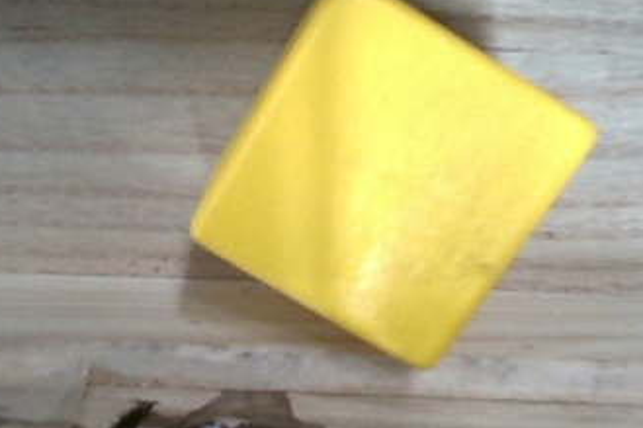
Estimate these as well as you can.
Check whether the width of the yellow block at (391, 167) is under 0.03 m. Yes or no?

No.

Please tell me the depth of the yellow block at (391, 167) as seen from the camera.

121 mm.

